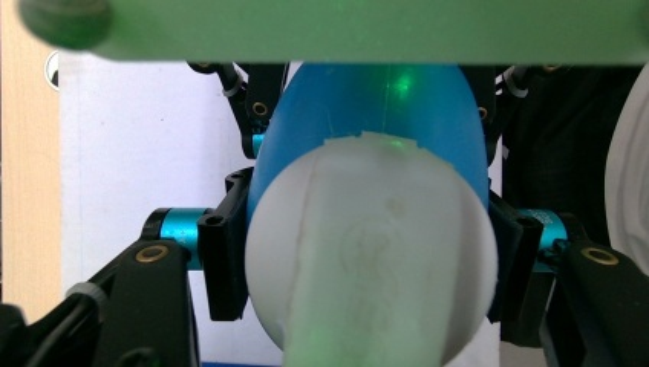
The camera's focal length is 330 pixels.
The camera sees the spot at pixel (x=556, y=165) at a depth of 36.5 cm.
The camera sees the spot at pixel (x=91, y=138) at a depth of 38.3 cm.
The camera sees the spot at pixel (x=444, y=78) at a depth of 7.6 cm.
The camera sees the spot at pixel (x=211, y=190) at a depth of 37.6 cm.
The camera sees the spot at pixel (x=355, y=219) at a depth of 5.7 cm.
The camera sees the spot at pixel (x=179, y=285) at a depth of 6.3 cm.
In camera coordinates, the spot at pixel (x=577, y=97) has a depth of 35.9 cm.
